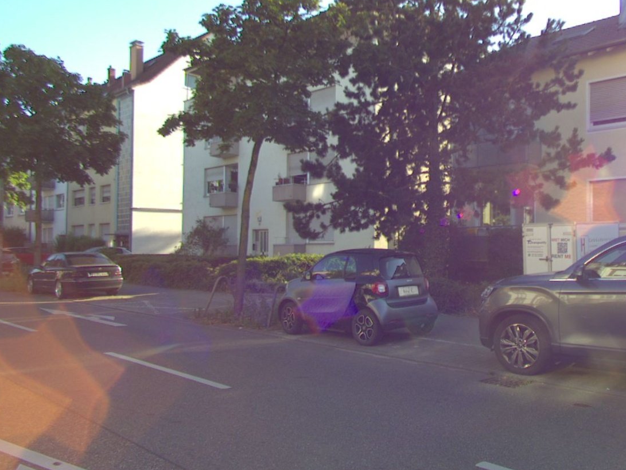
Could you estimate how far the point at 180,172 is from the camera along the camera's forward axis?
142ft

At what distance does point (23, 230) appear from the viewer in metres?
58.8

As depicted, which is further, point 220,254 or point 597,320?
point 220,254

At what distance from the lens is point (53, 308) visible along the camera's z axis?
16.3m

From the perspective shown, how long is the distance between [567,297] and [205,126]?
30.5 ft

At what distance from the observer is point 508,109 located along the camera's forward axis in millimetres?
13659

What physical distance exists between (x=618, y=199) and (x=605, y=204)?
1.34 feet

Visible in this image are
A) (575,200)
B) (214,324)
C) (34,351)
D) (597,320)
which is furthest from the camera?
(575,200)

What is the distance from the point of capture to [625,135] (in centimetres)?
1662

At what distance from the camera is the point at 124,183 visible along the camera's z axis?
138ft

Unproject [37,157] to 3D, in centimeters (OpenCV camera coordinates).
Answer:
(-1001, -278, 2269)

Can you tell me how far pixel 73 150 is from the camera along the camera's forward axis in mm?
20678

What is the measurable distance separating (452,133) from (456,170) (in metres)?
2.03

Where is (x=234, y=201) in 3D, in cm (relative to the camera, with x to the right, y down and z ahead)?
(-419, -178, 3239)

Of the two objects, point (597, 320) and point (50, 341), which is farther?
point (50, 341)

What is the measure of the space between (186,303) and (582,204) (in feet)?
41.5

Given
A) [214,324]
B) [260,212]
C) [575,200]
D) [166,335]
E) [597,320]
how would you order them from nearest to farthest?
[597,320]
[166,335]
[214,324]
[575,200]
[260,212]

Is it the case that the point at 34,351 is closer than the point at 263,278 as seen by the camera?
Yes

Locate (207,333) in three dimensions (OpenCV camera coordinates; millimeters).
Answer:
(-1955, 1829, 11322)

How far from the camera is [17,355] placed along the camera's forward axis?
854 centimetres

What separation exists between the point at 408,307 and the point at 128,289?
15655 mm

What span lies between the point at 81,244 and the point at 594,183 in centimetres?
3681

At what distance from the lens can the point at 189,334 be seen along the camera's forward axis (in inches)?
437
